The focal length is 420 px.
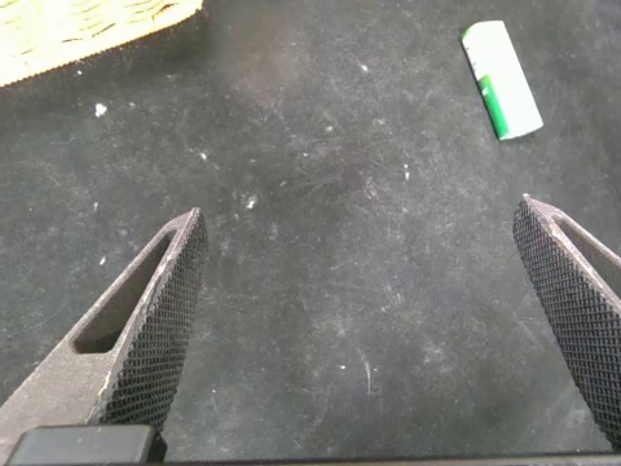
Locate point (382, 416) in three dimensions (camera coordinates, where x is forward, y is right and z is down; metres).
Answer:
(0.221, 0.039, 0.098)

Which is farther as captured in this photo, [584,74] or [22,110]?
[584,74]

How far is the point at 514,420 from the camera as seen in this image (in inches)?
9.50

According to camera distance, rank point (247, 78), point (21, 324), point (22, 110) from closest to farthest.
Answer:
point (21, 324)
point (22, 110)
point (247, 78)

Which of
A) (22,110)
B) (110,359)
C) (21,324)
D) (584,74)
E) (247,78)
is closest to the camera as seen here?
(110,359)

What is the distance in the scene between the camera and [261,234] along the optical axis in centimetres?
22.6

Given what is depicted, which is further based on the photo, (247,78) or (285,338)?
(247,78)

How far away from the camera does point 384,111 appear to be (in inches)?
10.46

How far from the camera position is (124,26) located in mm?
223

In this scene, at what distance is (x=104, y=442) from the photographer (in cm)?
6.2

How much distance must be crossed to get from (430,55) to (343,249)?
0.513ft

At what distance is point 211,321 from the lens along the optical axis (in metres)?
0.209

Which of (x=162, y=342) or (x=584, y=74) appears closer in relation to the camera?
(x=162, y=342)

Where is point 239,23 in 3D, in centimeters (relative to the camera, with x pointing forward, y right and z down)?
(25.2, -4.2, -12.6)

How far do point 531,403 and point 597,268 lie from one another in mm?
198

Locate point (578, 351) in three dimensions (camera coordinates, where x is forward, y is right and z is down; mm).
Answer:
(87, 58, 25)

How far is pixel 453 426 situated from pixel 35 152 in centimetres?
26.0

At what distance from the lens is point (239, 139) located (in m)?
0.235

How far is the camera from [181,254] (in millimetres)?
105

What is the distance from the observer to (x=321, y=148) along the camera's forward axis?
0.812 feet

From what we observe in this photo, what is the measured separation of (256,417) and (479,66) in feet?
0.864

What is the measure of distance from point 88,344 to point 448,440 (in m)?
0.210
